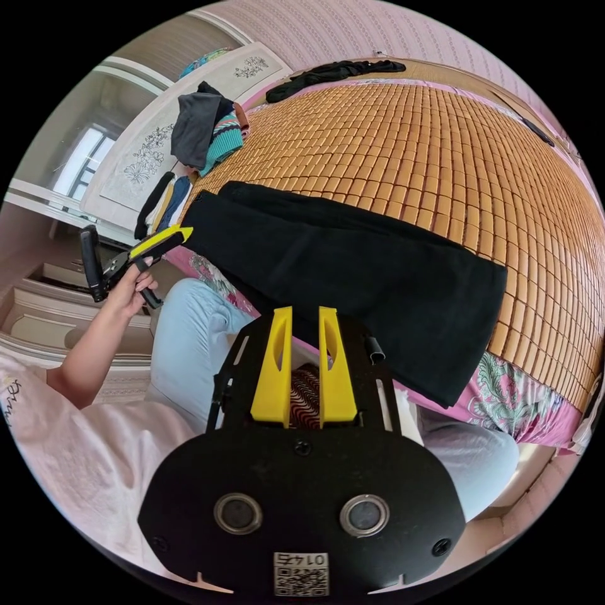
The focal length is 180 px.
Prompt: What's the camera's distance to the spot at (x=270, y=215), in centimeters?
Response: 27.3 centimeters or so.

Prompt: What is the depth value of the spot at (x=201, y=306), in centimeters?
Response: Depth: 34.7 centimeters.

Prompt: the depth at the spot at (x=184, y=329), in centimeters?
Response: Around 30.3 centimeters.

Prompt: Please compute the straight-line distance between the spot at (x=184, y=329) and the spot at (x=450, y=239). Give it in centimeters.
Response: About 45.6 centimeters apart.

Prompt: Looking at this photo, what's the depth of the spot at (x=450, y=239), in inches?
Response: Somewhere near 6.4 inches.

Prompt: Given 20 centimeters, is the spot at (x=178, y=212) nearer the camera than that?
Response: no

